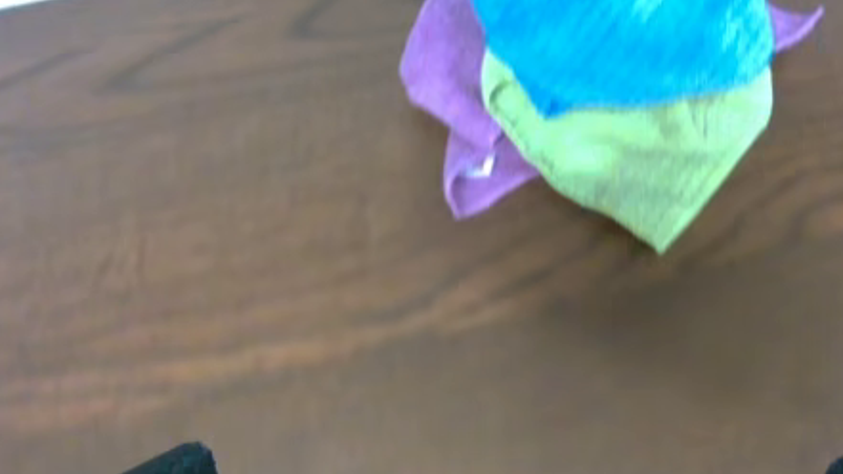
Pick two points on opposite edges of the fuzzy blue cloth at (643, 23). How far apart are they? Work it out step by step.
True size ≈ 15.1 cm
Endpoints: (482, 23), (769, 23)
Size in pixels = 769 - 482 = 287 px
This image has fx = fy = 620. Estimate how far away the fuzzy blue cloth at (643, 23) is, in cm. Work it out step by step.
Depth = focal length · true size / size in pixels = 620 · 15.1 / 287 = 32.6 cm
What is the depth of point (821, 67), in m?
0.41
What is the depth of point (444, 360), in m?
0.34
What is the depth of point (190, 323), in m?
0.35
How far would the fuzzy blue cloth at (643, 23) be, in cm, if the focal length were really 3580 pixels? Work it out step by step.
Depth = focal length · true size / size in pixels = 3580 · 15.1 / 287 = 188.4 cm
